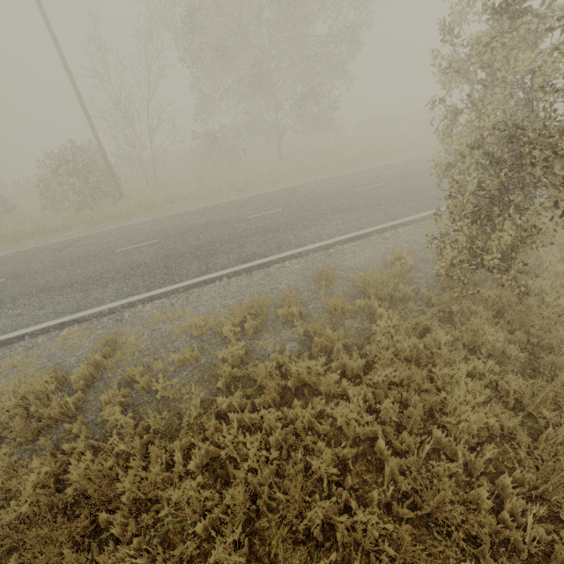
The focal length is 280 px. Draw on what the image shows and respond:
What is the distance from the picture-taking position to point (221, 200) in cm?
1510

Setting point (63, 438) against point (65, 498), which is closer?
point (65, 498)

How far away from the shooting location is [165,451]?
4.35 metres

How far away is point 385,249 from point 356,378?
4.57 m

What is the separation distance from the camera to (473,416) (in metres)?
3.48

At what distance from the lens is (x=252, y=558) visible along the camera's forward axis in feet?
10.5

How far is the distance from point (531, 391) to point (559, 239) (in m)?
4.73

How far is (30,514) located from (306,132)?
2286cm

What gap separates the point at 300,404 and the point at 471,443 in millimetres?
2368

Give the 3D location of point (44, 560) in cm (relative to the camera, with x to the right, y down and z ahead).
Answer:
(-260, 305, 308)

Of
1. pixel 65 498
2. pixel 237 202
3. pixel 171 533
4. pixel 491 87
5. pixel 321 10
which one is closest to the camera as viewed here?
pixel 171 533

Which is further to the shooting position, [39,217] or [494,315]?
[39,217]

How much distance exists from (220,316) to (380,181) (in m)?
10.5

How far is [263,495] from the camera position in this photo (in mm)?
3443

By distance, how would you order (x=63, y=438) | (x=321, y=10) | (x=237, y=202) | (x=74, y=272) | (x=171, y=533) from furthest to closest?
(x=321, y=10)
(x=237, y=202)
(x=74, y=272)
(x=63, y=438)
(x=171, y=533)

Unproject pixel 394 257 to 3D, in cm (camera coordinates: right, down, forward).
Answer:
(293, -63, 736)

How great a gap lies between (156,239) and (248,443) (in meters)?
8.99

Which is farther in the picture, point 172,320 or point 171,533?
point 172,320

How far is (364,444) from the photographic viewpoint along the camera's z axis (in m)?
4.05

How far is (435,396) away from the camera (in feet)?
14.4

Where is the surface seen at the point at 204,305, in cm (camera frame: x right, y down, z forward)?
(-198, 59, 715)

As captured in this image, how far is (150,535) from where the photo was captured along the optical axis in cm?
350

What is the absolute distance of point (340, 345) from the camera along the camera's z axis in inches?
203
